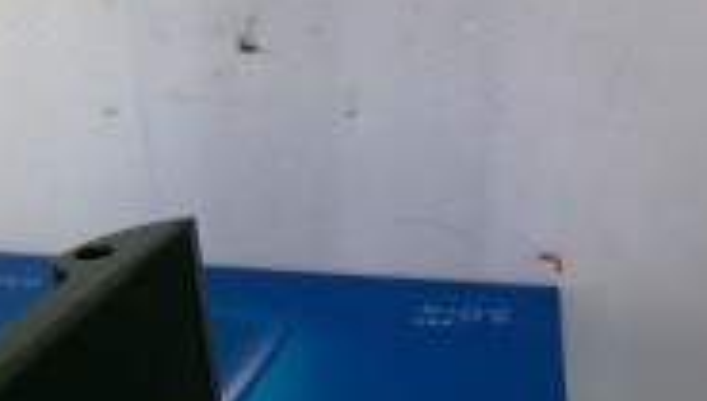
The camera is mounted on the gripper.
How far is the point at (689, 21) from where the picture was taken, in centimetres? 27.2 cm from the camera.
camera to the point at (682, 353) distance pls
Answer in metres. The depth is 0.310 m.
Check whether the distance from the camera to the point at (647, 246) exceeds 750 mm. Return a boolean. False
